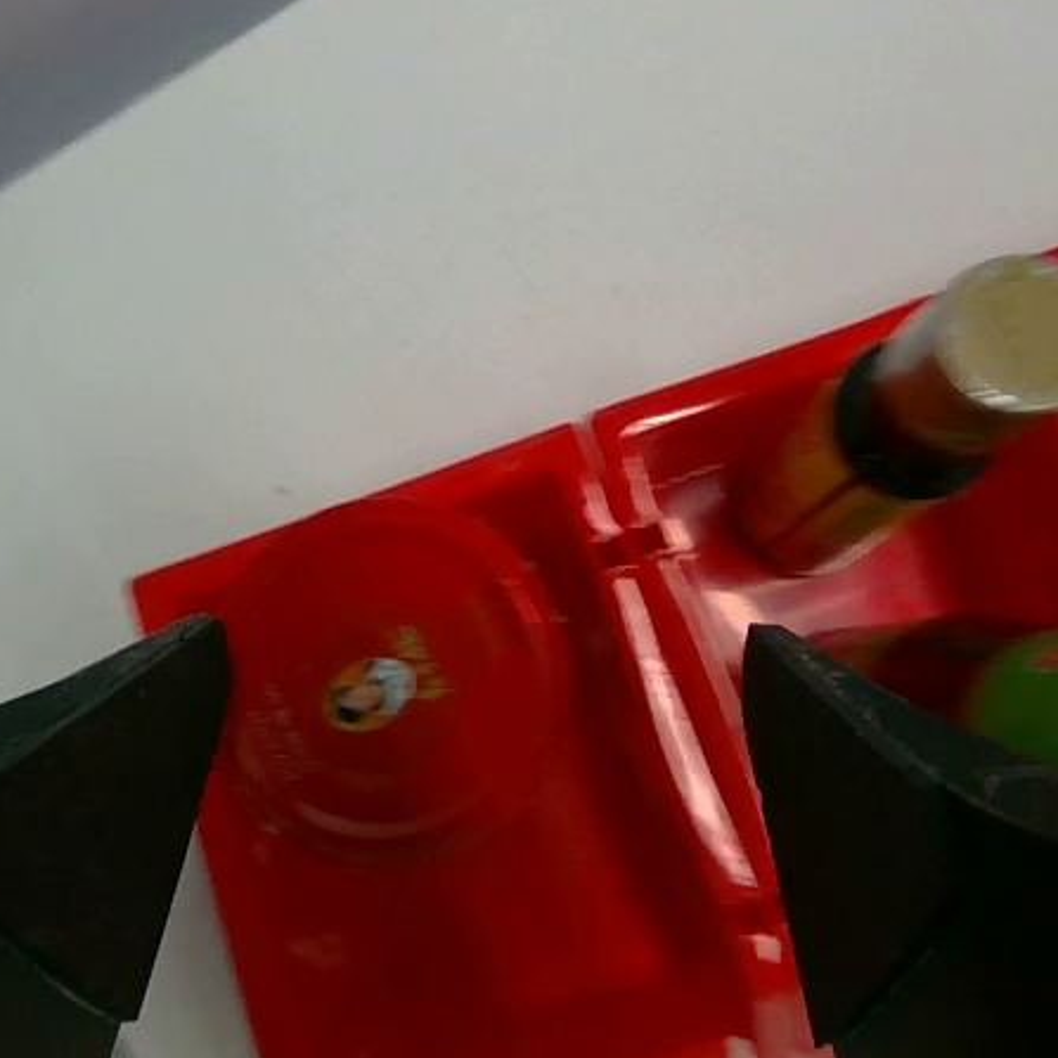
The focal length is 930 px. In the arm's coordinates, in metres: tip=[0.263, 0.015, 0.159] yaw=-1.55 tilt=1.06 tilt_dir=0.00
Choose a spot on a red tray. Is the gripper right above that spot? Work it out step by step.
Red tray: at (607, 936)
Spot straight below the gripper: (488, 651)
Gap right in the picture ≈ 0.036 m
Gap up in the picture ≈ -0.086 m
Picture right, in the arm's axes = (cos(yaw), sin(yaw)) = (cos(-1.55), sin(-1.55)) = (0.021, -1.000)
Picture up, in the arm's axes = (-sin(yaw), cos(yaw)) = (1.000, 0.021)
Move = gap right · picture right + gap up · picture up = 0.036 · (0.021, -1.000) + (-0.086) · (1.000, 0.021) = (-0.085, -0.038) m
Goal = tip + move = (0.263, 0.015) + (-0.085, -0.038) = (0.178, -0.023) m
Distance to move = √((-0.085)² + (-0.038)²) = 0.093 m
Lined up (within 0.02 m)? 0.093 ≥ 0.02, so no
